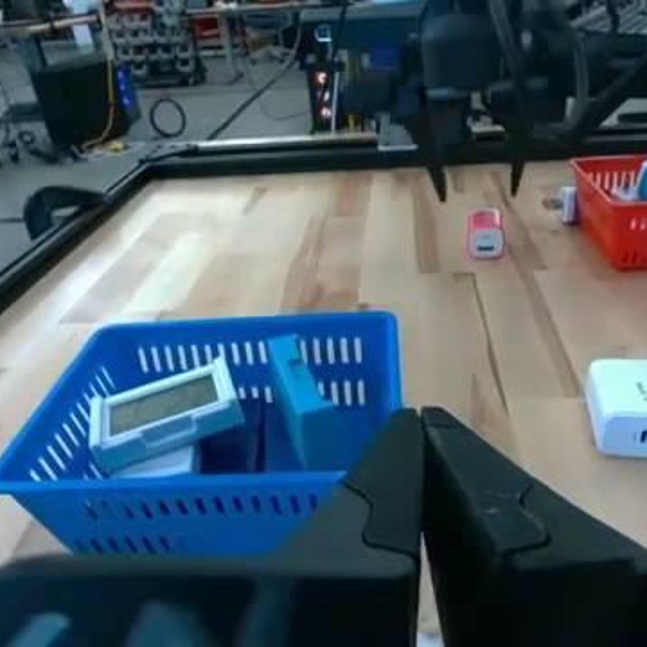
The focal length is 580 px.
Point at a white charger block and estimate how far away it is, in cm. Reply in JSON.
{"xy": [638, 414], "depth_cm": 26.4}
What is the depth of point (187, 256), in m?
0.508
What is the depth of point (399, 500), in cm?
6.9
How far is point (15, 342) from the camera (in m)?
0.402
